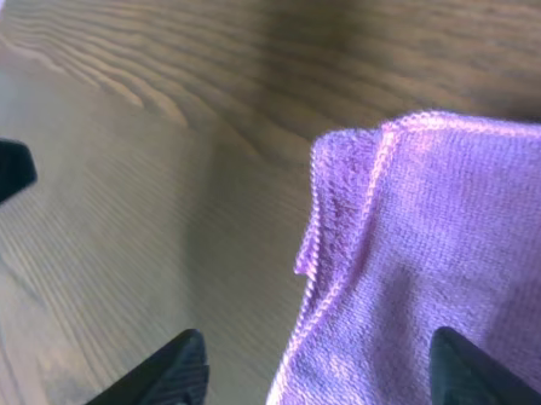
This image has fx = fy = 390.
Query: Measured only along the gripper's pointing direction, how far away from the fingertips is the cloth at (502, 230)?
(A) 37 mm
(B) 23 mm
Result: (B) 23 mm
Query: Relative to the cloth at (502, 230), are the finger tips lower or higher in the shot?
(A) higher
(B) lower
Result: (B) lower
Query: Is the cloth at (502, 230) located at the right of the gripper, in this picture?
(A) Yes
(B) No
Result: (A) Yes
